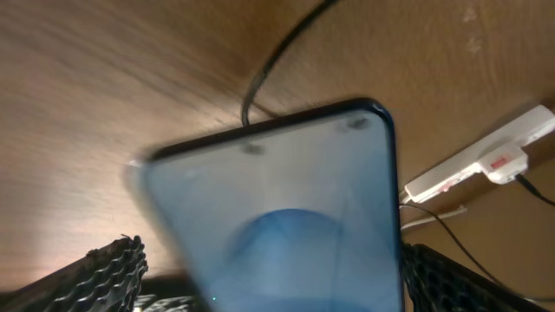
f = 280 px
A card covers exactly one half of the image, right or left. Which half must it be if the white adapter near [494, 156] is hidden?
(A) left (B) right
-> (B) right
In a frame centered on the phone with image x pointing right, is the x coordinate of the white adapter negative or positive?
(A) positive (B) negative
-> (A) positive
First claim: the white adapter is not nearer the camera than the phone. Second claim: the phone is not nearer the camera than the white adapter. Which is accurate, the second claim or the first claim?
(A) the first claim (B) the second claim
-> (A) the first claim
